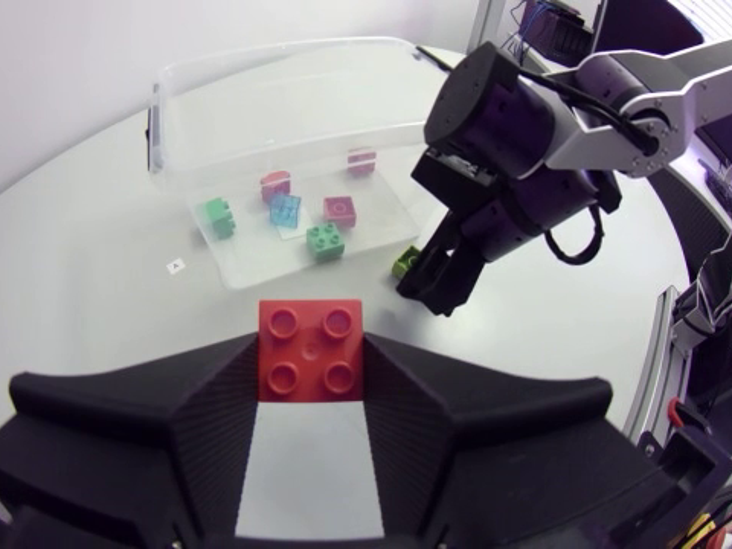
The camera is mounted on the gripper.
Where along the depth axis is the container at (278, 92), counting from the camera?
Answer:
The camera is 32.7 cm from the container at (278, 92).
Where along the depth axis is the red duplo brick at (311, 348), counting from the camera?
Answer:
The camera is 10.0 cm from the red duplo brick at (311, 348).
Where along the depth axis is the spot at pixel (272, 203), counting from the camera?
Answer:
The camera is 24.6 cm from the spot at pixel (272, 203).
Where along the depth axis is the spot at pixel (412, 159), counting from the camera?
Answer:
The camera is 28.1 cm from the spot at pixel (412, 159).
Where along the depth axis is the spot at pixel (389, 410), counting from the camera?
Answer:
The camera is 7.5 cm from the spot at pixel (389, 410).
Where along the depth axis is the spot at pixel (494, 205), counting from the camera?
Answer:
The camera is 22.9 cm from the spot at pixel (494, 205).
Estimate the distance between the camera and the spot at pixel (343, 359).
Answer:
Maybe 10.1 cm.
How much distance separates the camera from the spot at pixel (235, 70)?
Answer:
Roughly 28.5 cm.
